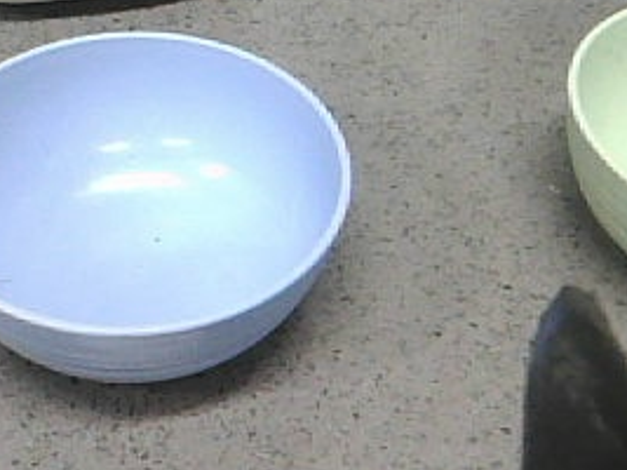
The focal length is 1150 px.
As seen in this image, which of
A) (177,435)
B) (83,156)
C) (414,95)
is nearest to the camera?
(177,435)

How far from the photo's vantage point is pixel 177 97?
0.403 m

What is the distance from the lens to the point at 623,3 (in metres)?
0.525

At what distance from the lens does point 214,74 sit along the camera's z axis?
396 mm

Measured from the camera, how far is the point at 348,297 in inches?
15.49

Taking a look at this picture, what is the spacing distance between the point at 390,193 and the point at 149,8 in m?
0.149

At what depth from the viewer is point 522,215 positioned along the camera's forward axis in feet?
1.395

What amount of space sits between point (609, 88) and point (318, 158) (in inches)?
4.59

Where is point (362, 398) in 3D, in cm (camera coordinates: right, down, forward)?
(1.5, 5.1, 36.5)

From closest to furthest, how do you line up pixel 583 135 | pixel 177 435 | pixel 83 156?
pixel 177 435 < pixel 583 135 < pixel 83 156

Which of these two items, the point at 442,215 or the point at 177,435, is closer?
the point at 177,435

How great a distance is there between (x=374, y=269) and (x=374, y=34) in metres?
0.137

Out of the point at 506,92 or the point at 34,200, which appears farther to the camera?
the point at 506,92

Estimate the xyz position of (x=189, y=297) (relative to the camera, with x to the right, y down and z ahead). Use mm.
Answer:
(-41, 20, 380)

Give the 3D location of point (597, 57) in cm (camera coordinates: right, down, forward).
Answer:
(9.8, -6.2, 40.7)

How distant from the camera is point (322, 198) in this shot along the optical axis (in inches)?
14.29

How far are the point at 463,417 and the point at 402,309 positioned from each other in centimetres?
4.5

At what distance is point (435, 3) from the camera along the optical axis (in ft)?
1.693

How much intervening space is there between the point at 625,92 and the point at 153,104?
169 mm

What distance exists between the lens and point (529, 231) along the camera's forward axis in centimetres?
42.0

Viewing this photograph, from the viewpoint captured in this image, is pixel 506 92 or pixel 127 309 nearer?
pixel 127 309

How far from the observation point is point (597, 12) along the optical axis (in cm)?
51.7

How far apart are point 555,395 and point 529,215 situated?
1.027 feet
